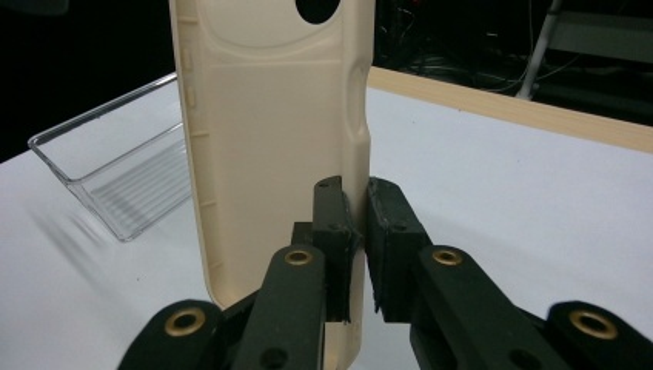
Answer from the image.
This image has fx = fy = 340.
case position in the image - x=270, y=116
d(the spot at x=424, y=164, the spot at x=170, y=204) - 24.4 cm
lens-to-spot at x=219, y=139 distance - 12.0 cm
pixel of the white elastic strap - not in view
